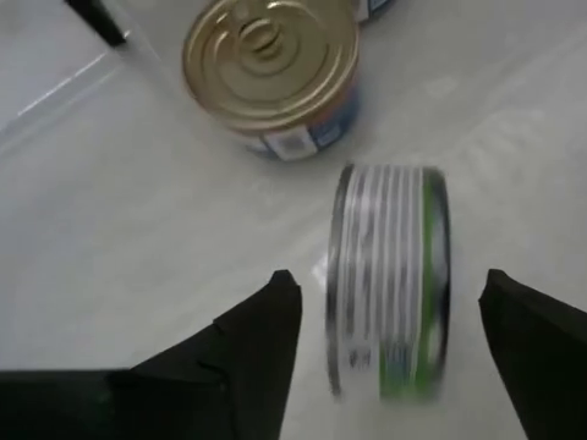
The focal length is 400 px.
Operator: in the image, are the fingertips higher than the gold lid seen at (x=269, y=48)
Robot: No.
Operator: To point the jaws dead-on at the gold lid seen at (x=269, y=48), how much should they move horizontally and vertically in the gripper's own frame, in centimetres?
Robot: I'd say 5.0 centimetres left and 7.0 centimetres up.
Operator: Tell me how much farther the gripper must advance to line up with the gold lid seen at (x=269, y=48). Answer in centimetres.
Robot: Around 10.8 centimetres to go.
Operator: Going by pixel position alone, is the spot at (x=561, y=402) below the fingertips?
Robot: Yes.
